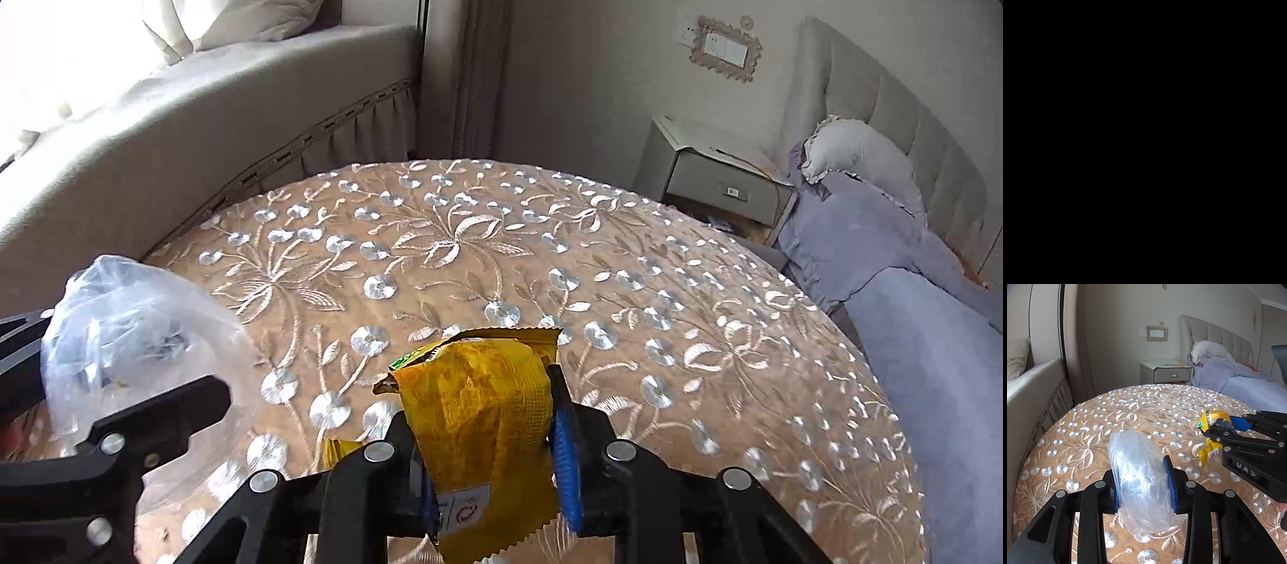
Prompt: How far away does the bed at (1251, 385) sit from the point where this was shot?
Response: 0.819 metres

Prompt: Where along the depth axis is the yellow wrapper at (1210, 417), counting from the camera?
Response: 0.146 metres

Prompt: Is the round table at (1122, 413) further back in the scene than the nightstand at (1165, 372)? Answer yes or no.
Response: no

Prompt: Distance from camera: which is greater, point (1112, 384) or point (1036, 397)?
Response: point (1112, 384)

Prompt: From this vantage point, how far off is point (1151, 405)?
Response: 0.372 metres

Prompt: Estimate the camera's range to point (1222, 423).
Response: 0.137 metres

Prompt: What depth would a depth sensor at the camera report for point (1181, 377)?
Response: 1.291 metres

